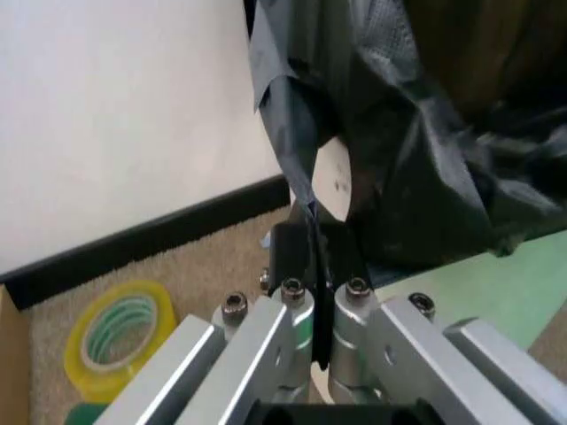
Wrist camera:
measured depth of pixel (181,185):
44.3 centimeters
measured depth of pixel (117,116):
36.7 centimeters
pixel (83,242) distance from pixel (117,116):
15.5 centimeters
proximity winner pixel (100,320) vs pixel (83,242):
pixel (100,320)
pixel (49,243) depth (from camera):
39.8 centimeters
